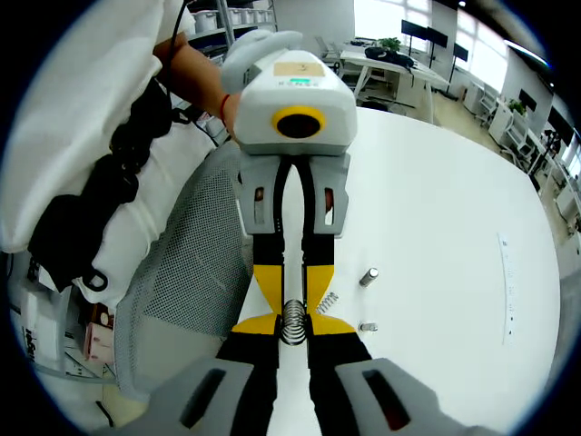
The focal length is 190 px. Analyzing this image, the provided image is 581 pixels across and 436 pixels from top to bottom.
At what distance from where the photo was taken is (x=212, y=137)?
168.7 centimetres

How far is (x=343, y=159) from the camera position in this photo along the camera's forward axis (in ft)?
0.453

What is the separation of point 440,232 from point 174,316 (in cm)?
50.8

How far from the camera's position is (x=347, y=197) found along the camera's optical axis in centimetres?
14.1

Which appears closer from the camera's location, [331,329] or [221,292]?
[331,329]

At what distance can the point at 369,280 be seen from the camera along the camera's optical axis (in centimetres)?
25.4

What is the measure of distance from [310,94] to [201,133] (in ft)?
0.842

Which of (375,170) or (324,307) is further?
(375,170)

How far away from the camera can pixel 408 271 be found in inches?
11.36

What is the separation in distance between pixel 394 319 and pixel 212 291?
0.306 metres

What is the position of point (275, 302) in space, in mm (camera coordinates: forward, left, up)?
(137, 14, -59)

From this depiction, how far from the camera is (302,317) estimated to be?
0.368ft

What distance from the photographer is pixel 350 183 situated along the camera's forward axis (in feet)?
1.310

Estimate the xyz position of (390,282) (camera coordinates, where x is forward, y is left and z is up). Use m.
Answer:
(0.284, -0.164, -0.098)

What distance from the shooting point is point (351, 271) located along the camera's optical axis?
0.304 meters

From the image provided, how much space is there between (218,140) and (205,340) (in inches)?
73.65

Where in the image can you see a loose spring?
(326, 301)
